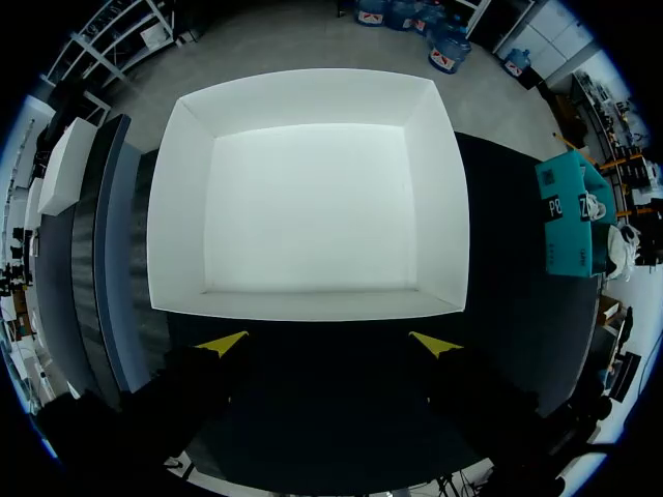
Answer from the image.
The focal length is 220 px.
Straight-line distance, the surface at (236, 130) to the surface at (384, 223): 0.320m.
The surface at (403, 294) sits 0.315m from the camera.
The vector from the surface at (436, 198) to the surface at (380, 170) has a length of 0.118m.
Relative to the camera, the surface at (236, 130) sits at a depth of 0.337m.
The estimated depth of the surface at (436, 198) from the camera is 0.268m.
